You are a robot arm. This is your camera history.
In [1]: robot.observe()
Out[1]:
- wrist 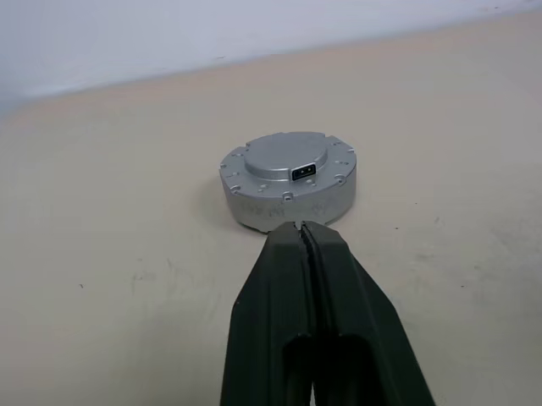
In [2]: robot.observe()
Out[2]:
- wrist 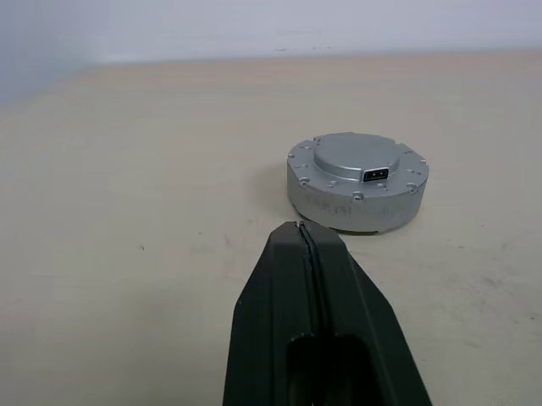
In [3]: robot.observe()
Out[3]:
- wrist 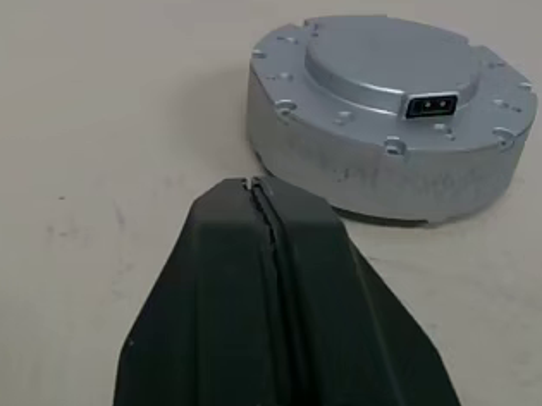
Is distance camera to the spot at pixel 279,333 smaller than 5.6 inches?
Yep.
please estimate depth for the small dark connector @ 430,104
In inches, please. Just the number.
7.7
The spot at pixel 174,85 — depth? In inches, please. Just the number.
9.9
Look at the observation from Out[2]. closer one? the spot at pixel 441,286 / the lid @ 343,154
spot at pixel 441,286
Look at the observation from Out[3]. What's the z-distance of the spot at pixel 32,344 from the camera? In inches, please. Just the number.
6.0
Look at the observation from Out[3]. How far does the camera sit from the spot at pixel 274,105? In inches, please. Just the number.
7.8
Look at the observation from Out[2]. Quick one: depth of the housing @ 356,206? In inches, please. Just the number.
7.3
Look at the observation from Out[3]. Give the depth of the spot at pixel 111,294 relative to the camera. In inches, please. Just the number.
6.6
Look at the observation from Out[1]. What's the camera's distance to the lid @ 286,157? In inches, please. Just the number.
8.0
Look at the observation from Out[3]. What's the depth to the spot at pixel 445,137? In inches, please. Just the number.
7.5
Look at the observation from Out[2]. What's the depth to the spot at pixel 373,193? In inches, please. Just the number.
7.3
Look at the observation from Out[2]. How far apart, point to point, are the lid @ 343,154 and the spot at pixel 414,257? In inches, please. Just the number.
2.9
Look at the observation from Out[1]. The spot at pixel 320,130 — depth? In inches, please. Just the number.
12.2
